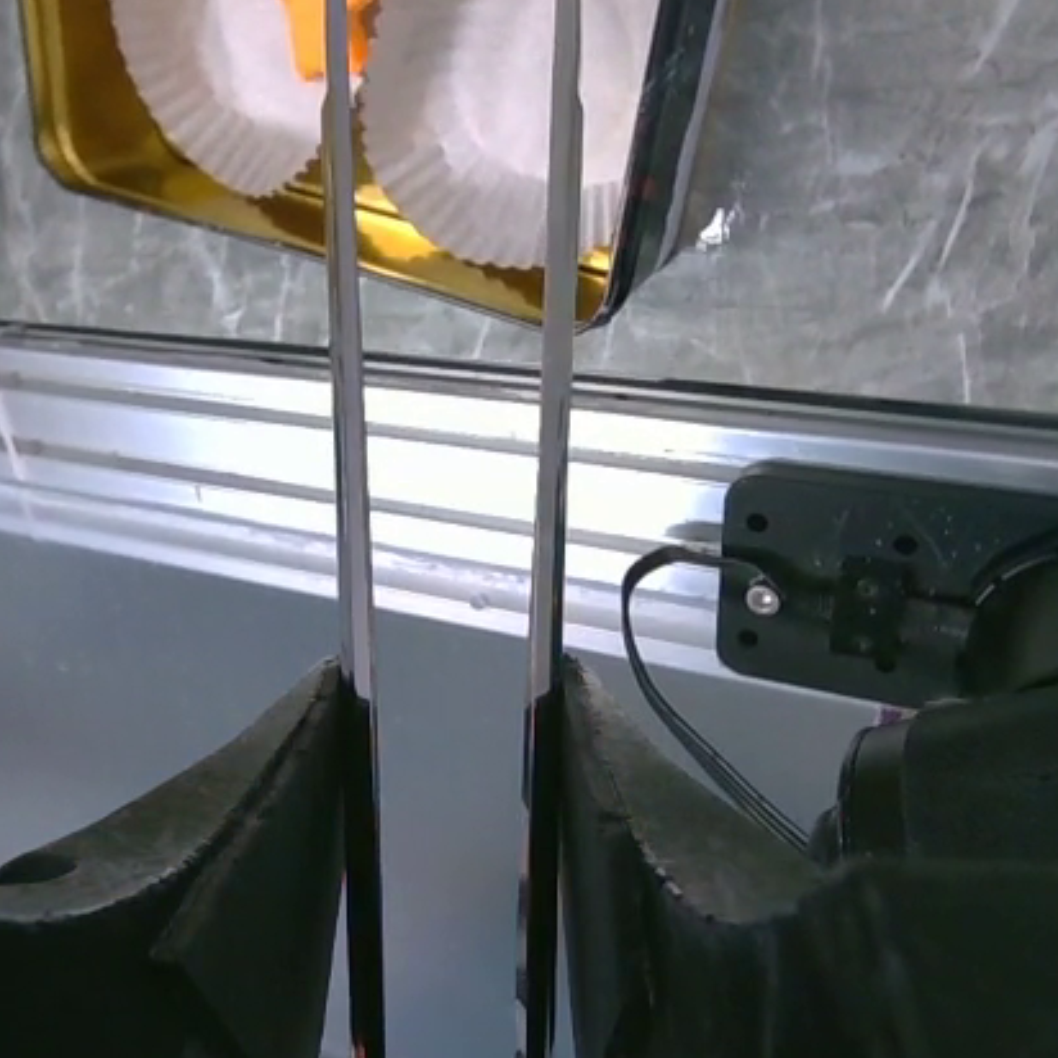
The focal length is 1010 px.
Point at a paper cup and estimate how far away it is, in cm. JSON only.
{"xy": [199, 14], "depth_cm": 28.3}
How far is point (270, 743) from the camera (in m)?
0.108
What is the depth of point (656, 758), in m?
0.104
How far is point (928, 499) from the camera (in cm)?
26.8
